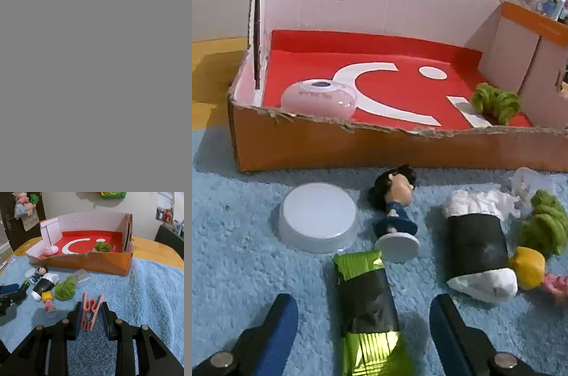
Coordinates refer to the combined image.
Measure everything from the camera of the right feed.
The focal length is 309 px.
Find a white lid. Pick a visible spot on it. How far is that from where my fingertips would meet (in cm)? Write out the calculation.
Where the fingertips would meet: pixel (362, 303), depth ≈ 13.1 cm
White lid: pixel (319, 217), depth ≈ 14.4 cm
Ahead = object depth - fingertip depth = 14.4 - 13.1 = 1.3 cm
Right of the fingertips ≈ -2.0 cm
Down from the fingertips ≈ -3.7 cm
Total distance = √(ahead² + right² + down²) = √(1.3² + (-2.0)² + (-3.7)²) = 4.4 cm
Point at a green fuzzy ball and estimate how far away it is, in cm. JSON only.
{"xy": [496, 101], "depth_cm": 23.7}
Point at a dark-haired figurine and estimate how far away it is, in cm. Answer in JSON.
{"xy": [396, 211], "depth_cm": 14.8}
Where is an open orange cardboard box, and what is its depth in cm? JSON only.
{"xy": [403, 145], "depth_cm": 16.2}
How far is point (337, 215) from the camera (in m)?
0.15
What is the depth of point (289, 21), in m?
0.27
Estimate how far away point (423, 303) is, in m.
0.13
